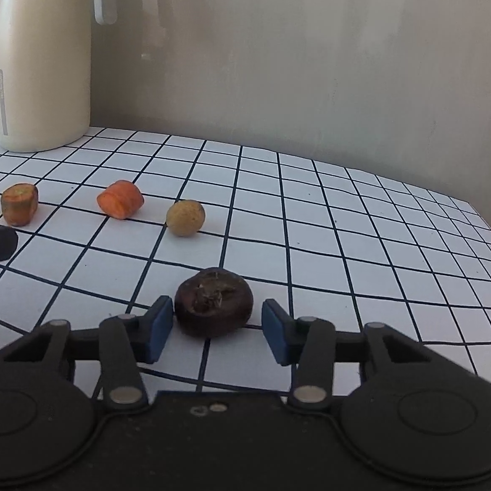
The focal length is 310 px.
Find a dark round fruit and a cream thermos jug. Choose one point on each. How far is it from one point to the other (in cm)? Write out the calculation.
Dark round fruit: pixel (213, 303), depth ≈ 13.8 cm
Cream thermos jug: pixel (40, 39), depth ≈ 24.6 cm
Offset across the image ≈ 30.1 cm
Depth offset = 24.6 - 13.8 = 10.8 cm
Total distance = √(offset across the image² + depth offset²) = √(30.1² + 10.8²) = 32.0 cm
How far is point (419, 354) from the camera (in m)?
0.07
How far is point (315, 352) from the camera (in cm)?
7.4
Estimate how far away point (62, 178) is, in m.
0.28
